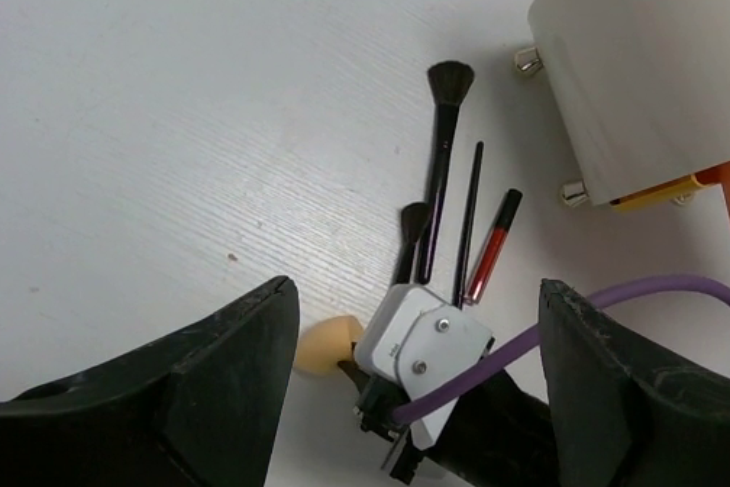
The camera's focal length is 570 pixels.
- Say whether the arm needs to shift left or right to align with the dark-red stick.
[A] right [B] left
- A
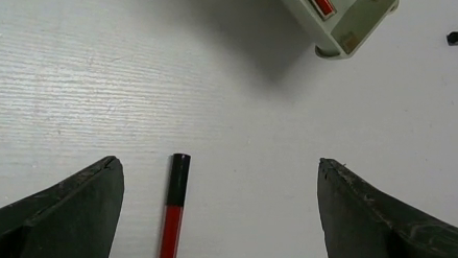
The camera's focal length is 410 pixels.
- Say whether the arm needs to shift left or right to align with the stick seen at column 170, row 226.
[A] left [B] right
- A
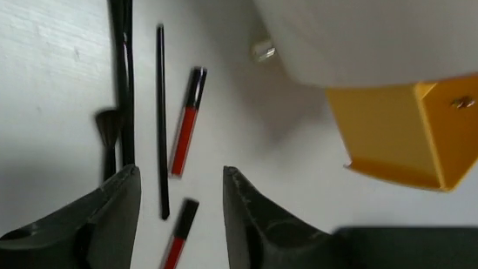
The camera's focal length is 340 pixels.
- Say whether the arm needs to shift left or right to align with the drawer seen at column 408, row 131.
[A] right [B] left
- A
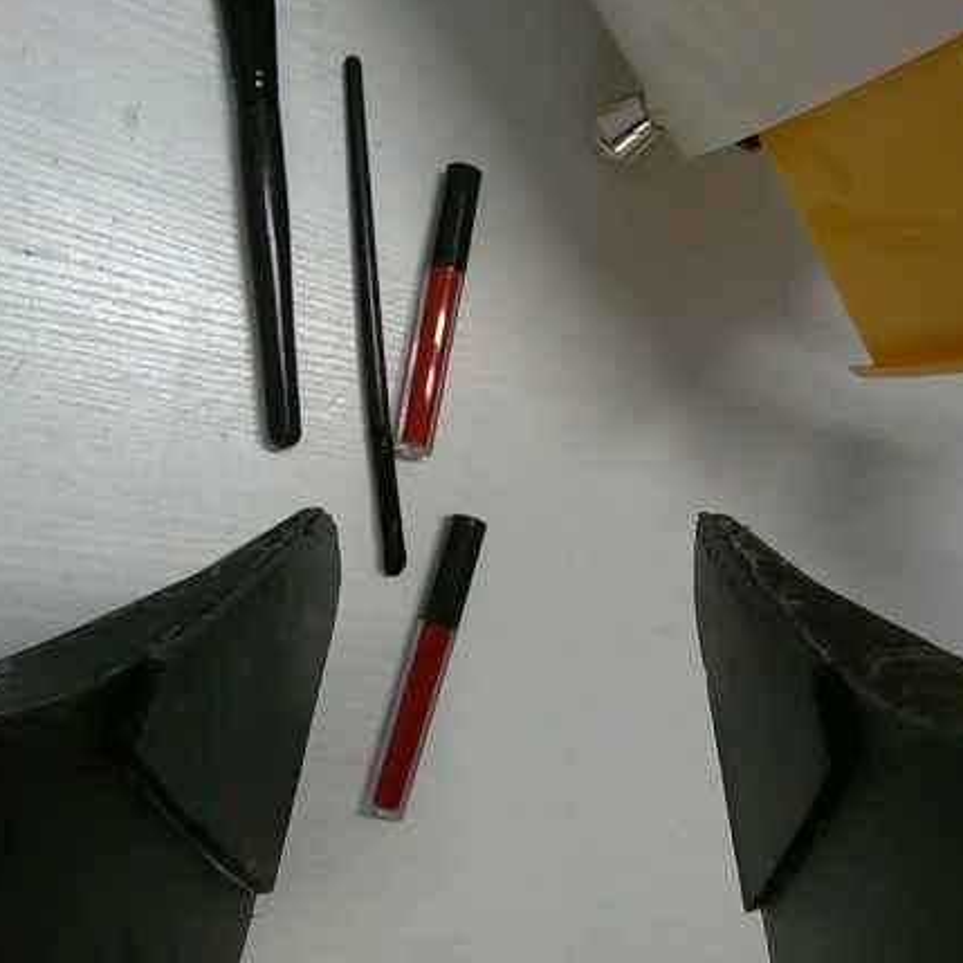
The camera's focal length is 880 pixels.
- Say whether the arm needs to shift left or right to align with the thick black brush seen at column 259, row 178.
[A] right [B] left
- B
